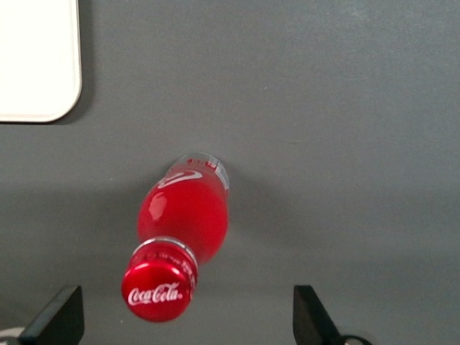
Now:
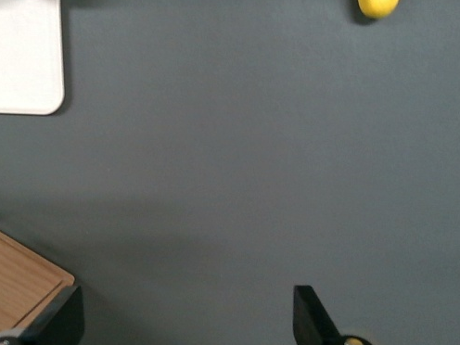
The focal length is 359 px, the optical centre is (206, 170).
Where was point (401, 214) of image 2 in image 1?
out of view
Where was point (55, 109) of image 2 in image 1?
[66, 112]
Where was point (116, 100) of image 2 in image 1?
[177, 94]
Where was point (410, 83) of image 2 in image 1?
out of view
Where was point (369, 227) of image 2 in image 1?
out of view
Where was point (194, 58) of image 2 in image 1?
[323, 16]
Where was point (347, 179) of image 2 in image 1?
out of view
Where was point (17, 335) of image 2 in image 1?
on the gripper
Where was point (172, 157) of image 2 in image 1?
[275, 192]
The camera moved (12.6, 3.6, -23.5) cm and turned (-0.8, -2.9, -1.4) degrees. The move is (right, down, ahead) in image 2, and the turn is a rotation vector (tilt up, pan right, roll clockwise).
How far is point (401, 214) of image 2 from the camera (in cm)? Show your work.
In image 1: out of view, so can't triangulate
Depth by eye ≈ 52.7 cm
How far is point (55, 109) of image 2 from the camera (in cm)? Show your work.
In image 1: (66, 112)
Lens distortion: small
With the camera's turn undone = (66, 112) rotated by (0.8, 2.9, 1.4) degrees = (88, 105)
Shift in x = 88 − 55 = 33 px
Pixels from centre = 88 − 206 = -118 px
Depth = (focal length × move right − pixels from centre × move ahead) / shift = (359 × 12.6 − (-118) × (-23.5)) / 33 = (4523.4 − 2773) / 33 = 1750.4 / 33 = 53.0 cm
